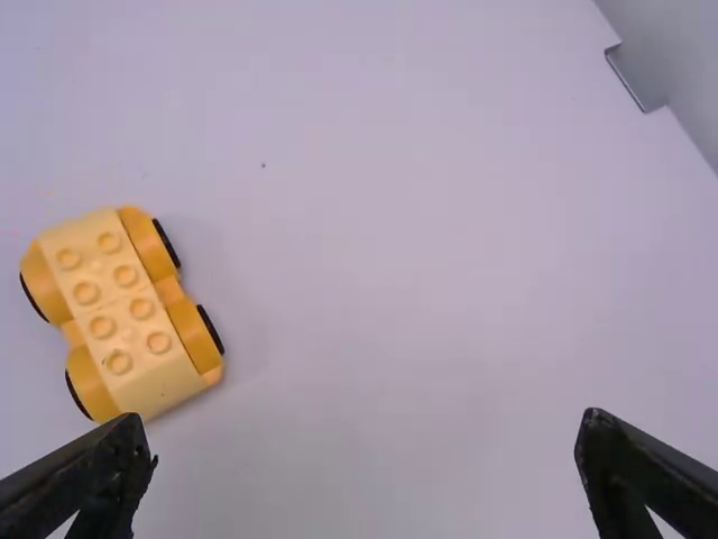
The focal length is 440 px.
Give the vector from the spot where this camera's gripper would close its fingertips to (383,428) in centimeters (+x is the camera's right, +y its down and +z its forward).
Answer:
(1.1, 4.5, 13.5)

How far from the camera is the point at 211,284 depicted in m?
0.227

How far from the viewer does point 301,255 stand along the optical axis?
24.4cm

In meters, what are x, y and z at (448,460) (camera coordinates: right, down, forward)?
(0.047, 0.099, 0.234)

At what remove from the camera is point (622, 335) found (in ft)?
0.942

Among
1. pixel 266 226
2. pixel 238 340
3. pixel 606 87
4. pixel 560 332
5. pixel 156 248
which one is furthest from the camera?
pixel 606 87

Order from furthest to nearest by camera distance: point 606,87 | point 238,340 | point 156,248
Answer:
1. point 606,87
2. point 238,340
3. point 156,248

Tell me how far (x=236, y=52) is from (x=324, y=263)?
14.5 centimetres

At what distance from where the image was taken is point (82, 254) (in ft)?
0.584

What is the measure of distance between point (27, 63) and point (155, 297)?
16.3 centimetres

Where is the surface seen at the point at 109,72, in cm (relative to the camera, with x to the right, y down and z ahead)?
(-14.1, -11.4, 24.5)

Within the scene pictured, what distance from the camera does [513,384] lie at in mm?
256

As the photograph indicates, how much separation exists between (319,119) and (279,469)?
0.656ft

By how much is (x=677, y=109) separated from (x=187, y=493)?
47.0cm

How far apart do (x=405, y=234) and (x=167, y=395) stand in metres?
0.155

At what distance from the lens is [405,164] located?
0.279 m

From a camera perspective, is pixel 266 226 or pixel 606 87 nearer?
pixel 266 226

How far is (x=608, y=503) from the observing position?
0.083 metres

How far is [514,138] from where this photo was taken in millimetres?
310

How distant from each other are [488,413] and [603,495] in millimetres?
168

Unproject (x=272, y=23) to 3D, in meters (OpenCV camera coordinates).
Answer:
(-0.057, -0.163, 0.283)

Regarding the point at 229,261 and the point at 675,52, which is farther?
the point at 675,52

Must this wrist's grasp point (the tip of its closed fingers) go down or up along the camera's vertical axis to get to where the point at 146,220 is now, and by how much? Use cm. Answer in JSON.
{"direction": "up", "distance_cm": 5.9}

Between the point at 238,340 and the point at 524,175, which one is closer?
the point at 238,340

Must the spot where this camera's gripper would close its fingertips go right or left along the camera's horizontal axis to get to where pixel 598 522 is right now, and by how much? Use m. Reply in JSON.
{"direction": "right", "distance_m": 0.046}

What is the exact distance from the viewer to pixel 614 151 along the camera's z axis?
0.334 metres

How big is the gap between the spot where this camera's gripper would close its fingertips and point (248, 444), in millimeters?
137
